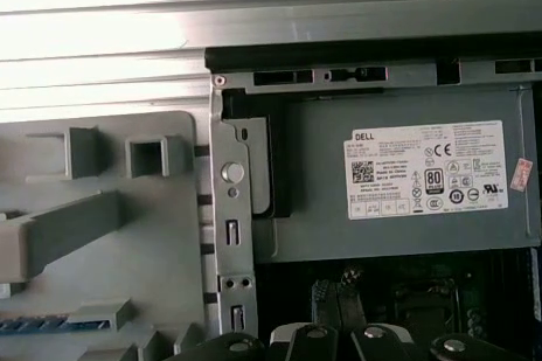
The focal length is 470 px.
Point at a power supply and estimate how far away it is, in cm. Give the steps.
Pixel: (402, 185)
Endpoints: (283, 176), (534, 162)
Span in the image = √((534 − 283)² + (176 − 162)²) = 251 px
Actual span ≈ 12.1 cm
Depth = focal length × actual span ÷ span in the image = 470 × 12.1 ÷ 251 = 22.7 cm
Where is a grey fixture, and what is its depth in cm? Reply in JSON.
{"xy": [109, 220], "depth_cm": 35.0}
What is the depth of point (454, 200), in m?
0.221
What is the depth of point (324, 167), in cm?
22.0
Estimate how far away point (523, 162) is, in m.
0.222
